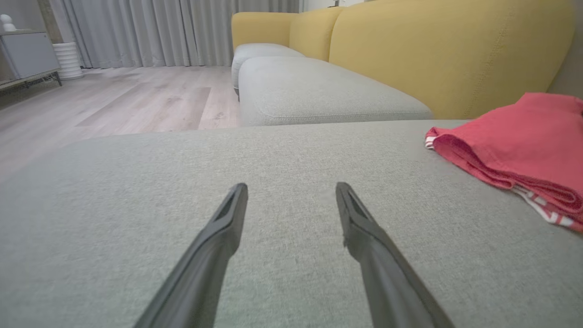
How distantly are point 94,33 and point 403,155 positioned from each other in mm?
4141

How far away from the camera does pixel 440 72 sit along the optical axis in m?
0.679

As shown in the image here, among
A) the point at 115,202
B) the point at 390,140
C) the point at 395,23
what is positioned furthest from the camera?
the point at 395,23

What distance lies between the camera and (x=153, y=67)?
3.104 meters

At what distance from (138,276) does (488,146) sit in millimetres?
356

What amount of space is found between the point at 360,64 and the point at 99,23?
3.562 metres

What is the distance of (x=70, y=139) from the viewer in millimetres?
1142

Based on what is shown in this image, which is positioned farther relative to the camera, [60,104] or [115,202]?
[60,104]

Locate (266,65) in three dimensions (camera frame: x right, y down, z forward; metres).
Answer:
(-0.118, -0.508, 1.035)

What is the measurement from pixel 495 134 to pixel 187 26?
148.72 inches

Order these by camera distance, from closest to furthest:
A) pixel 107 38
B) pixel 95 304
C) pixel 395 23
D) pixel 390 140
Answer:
pixel 95 304
pixel 390 140
pixel 395 23
pixel 107 38

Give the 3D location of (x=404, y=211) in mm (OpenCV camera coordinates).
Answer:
(104, 35, 202)

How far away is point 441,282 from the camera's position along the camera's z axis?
5.91 inches

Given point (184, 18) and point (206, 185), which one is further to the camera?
point (184, 18)

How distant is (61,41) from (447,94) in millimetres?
3627

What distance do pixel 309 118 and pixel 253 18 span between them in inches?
102.43

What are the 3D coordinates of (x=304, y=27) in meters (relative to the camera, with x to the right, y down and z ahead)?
(0.119, -1.287, 1.924)

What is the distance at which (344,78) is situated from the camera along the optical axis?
80.9 cm

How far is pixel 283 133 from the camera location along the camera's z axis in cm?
35.4

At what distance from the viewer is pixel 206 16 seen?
2.982 meters

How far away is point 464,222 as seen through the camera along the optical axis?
0.193m

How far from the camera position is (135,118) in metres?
1.416

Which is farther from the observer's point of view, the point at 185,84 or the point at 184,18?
the point at 184,18
